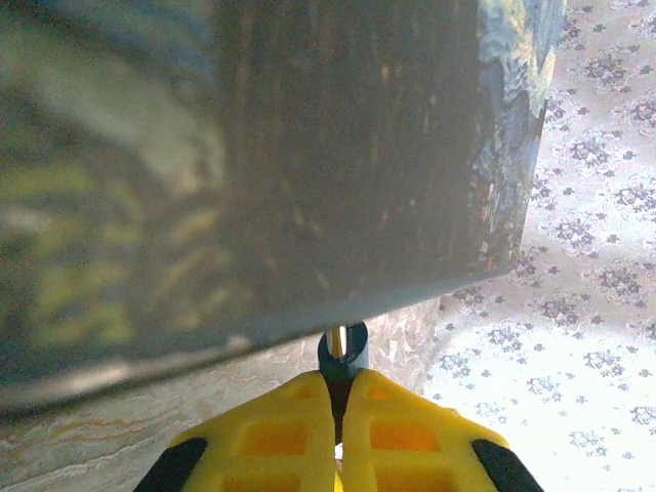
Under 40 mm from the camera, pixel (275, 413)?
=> No
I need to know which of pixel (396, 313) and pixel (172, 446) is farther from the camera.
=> Of pixel (396, 313) and pixel (172, 446), the one sitting further away is pixel (396, 313).
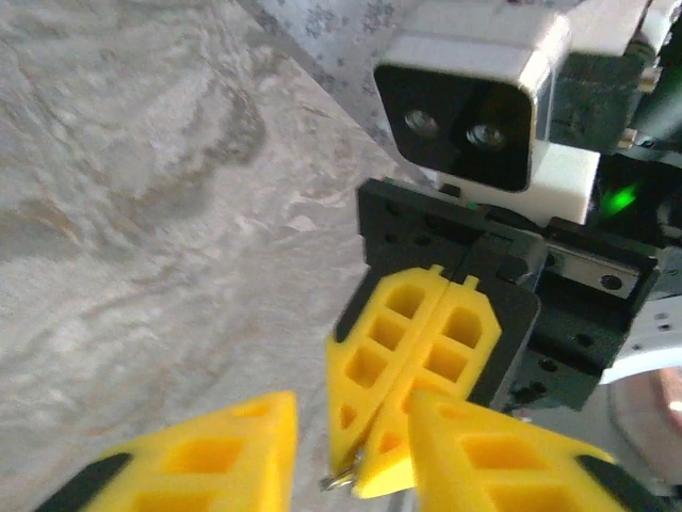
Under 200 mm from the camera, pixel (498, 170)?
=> Yes
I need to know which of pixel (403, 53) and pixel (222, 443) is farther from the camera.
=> Of pixel (403, 53) and pixel (222, 443), the one sitting further away is pixel (403, 53).
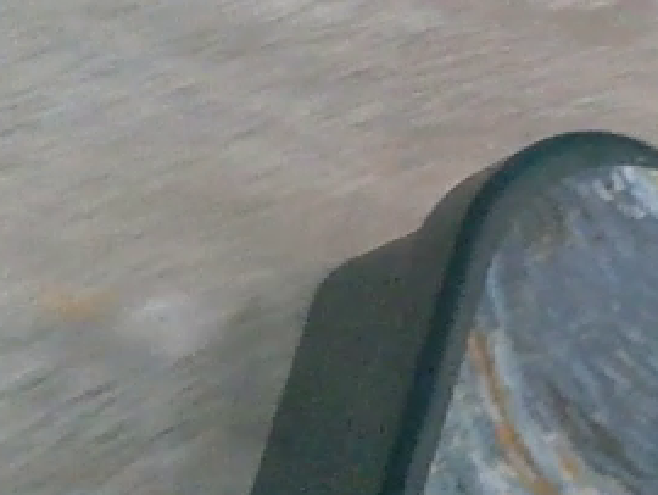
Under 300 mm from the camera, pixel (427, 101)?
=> Yes
